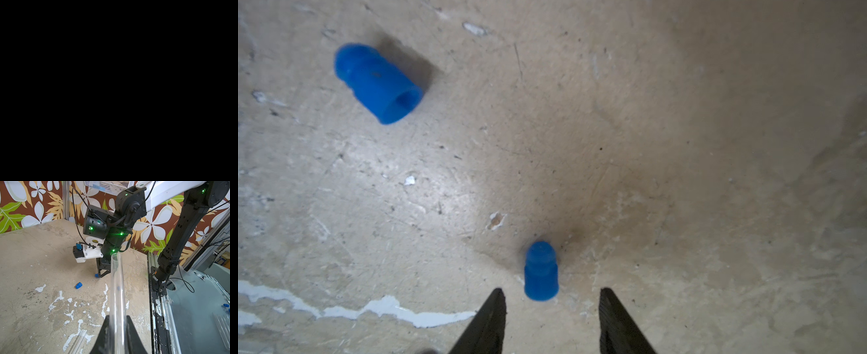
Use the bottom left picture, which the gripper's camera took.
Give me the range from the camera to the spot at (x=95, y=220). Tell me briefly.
In this image, the depth of the spot at (x=95, y=220) is roughly 24 cm.

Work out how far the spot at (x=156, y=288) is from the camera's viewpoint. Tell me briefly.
The depth of the spot at (x=156, y=288) is 47 cm.

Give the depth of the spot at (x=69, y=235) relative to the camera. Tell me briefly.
The camera is separated from the spot at (x=69, y=235) by 59 cm.

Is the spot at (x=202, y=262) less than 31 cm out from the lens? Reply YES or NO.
NO.

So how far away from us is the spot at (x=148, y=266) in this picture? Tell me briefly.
The spot at (x=148, y=266) appears at a camera distance of 62 cm.

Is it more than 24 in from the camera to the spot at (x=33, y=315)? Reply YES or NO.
NO.

